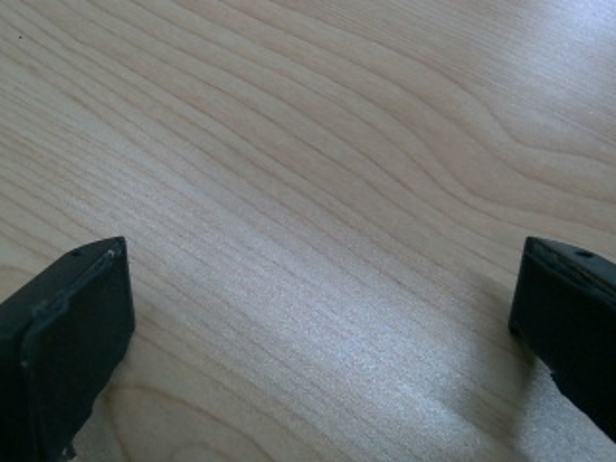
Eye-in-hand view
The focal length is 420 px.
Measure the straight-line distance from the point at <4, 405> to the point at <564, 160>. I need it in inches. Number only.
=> 5.6
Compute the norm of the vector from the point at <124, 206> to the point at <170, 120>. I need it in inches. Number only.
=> 1.3
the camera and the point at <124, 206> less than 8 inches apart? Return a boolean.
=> true
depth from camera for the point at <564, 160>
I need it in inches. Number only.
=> 5.0
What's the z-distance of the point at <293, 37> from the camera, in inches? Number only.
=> 5.8
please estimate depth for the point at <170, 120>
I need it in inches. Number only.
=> 5.0
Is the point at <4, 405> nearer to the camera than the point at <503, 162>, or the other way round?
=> point at <4, 405>
